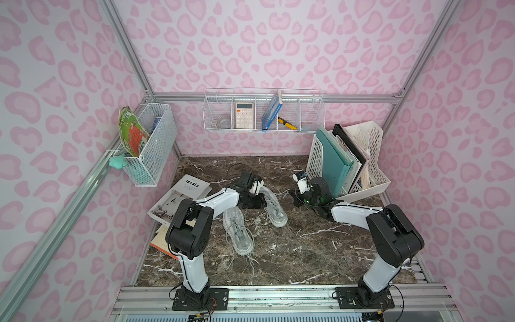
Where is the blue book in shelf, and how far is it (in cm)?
(274, 107), 89.3 cm
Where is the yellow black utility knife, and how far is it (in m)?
(289, 125), 0.992 m
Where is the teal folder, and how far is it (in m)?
(337, 163), 0.785 m
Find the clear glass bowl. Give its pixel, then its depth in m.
(224, 123), 0.946 m
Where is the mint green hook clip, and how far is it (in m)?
(118, 162), 0.639 m
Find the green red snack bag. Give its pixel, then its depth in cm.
(133, 135), 76.6 cm
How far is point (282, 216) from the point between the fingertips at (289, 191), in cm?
12.2
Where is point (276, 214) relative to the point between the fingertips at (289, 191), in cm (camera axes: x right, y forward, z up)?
-6.4, -3.8, -10.0
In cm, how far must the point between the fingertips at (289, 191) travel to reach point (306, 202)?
13.4
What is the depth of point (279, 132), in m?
1.160
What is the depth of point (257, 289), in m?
0.783
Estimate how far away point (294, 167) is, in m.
1.169
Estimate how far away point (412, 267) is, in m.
0.833
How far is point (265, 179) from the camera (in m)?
1.122
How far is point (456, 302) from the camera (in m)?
0.731
